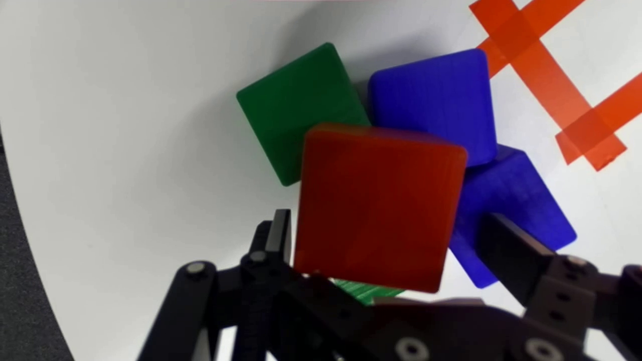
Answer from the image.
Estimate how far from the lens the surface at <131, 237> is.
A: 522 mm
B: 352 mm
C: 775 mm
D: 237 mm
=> D
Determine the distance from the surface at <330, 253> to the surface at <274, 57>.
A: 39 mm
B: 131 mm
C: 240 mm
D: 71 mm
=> B
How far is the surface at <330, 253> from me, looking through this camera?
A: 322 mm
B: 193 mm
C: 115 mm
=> C
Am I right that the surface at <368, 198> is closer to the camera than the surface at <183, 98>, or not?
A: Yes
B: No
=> A
